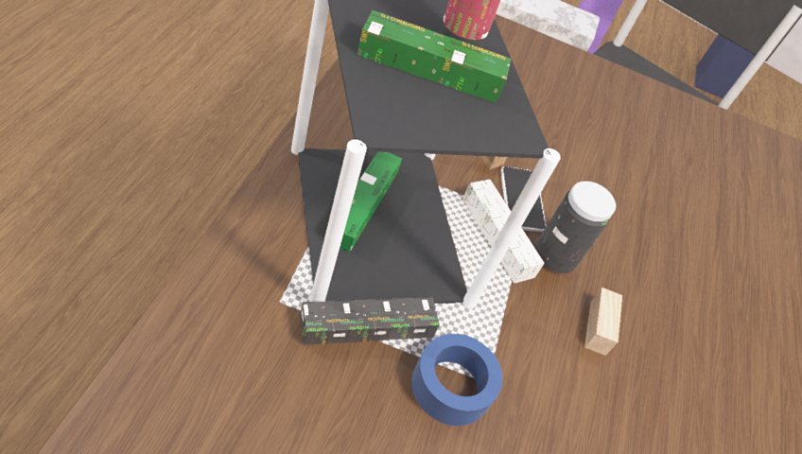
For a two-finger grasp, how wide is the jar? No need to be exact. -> Approximately 0.08 metres
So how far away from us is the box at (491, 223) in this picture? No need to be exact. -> Approximately 1.14 metres
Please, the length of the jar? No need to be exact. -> Approximately 0.16 metres
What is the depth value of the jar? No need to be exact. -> Approximately 1.06 metres
